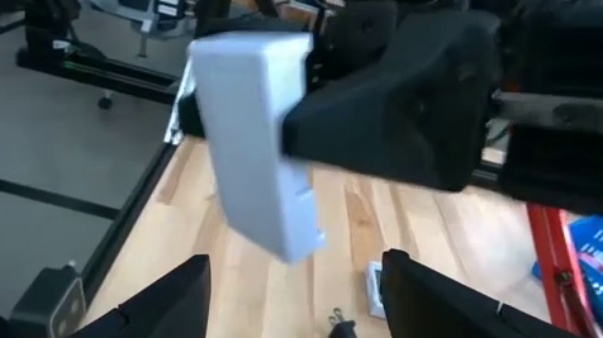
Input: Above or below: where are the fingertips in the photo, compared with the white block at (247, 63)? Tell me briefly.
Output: The fingertips appear below the white block at (247, 63) in the photo.
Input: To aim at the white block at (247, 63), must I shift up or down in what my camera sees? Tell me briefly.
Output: Shift up.
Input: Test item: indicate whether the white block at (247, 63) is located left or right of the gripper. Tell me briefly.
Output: left
